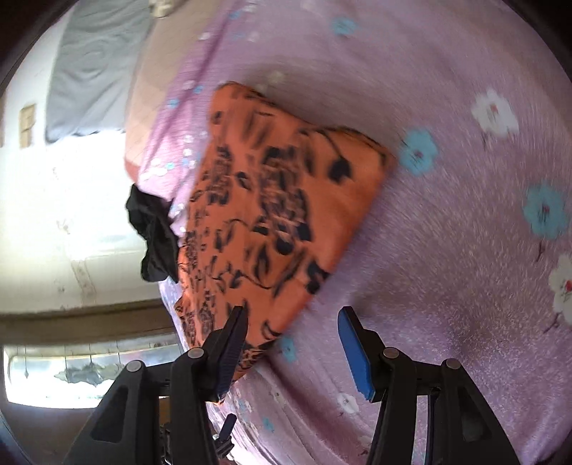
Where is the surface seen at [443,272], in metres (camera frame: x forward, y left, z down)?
(0.088, -0.075, 0.010)

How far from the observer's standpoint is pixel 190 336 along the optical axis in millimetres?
416

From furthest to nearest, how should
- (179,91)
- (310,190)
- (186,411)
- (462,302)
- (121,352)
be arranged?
1. (121,352)
2. (179,91)
3. (310,190)
4. (462,302)
5. (186,411)

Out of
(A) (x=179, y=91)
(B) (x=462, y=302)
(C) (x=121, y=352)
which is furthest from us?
(C) (x=121, y=352)

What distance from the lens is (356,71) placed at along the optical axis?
0.111 meters

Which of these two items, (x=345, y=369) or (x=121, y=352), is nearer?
(x=345, y=369)

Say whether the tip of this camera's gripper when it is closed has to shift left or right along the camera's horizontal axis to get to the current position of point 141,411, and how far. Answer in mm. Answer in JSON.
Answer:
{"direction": "left", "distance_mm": 49}

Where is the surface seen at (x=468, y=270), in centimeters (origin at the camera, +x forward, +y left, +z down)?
(7.7, -8.3, 0.9)

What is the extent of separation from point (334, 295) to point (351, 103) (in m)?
0.133

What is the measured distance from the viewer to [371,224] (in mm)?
121

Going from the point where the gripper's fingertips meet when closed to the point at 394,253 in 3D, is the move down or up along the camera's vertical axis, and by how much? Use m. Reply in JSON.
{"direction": "up", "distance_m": 0.035}

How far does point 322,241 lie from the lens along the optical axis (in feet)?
0.396

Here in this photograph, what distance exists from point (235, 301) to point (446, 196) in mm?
197

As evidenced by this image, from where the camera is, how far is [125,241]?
2.903 ft

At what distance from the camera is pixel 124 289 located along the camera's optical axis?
1.089 m

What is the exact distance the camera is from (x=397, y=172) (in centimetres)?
10.5

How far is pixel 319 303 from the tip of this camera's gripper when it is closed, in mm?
32

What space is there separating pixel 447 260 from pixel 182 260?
43.3 centimetres

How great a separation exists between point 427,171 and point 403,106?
43 millimetres

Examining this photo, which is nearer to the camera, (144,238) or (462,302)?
(462,302)

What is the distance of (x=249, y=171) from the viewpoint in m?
0.176

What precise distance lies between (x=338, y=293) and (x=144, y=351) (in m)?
1.282

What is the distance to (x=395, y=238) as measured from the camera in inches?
4.35

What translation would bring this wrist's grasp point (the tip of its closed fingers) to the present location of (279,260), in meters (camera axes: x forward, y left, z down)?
(0.025, 0.008, -0.029)

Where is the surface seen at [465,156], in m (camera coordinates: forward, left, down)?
(0.073, -0.085, -0.046)

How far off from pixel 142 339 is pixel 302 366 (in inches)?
48.93

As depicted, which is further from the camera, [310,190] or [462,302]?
[310,190]
